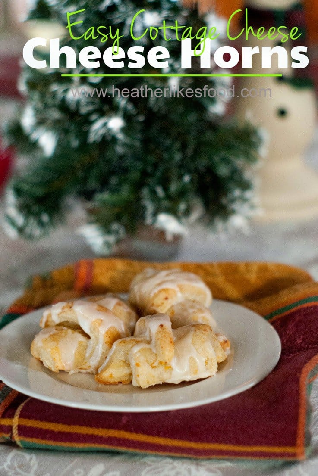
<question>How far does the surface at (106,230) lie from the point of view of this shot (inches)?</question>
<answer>It's 34.0 in away.</answer>
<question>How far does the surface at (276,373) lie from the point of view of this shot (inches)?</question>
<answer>It's 23.8 in away.</answer>
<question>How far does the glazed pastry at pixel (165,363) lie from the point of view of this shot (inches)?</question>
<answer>It's 22.7 in away.</answer>
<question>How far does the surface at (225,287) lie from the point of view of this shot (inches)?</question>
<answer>It's 30.8 in away.</answer>
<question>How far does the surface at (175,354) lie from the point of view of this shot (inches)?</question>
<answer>It's 22.9 in away.</answer>
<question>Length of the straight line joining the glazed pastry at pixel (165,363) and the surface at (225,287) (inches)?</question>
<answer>8.6 in or so.</answer>
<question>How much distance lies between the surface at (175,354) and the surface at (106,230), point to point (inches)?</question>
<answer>It comes to 11.9 in.</answer>
